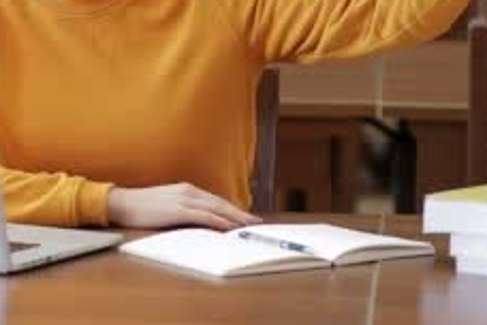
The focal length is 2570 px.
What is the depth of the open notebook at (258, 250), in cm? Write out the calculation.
Opposite edges: (134, 256), (421, 242)
True span ~ 28.5 cm
Span in the image = sqrt((421 - 134)**2 + (256 - 242)**2) = 287 px
Distance = focal length * true span / span in the image = 2570 * 28.5 / 287 = 255.2 cm
